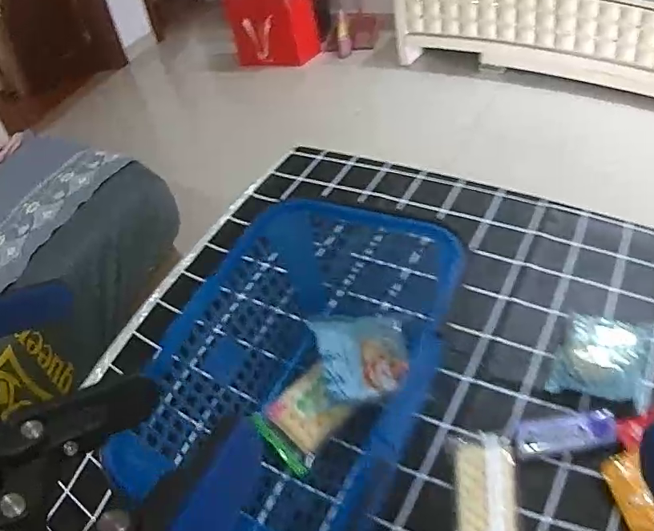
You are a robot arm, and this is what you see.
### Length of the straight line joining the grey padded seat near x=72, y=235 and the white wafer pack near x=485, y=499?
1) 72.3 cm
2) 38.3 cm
1

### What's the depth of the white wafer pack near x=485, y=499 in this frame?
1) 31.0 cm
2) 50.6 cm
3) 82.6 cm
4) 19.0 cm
1

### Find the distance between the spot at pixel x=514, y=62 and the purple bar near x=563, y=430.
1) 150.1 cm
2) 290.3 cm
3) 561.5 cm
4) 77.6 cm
1

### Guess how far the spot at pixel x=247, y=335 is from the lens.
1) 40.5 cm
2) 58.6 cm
1

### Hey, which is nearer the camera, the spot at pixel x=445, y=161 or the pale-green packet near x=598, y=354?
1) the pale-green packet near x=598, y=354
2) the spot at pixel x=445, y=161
1

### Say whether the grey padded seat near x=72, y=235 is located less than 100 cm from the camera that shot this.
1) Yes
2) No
1

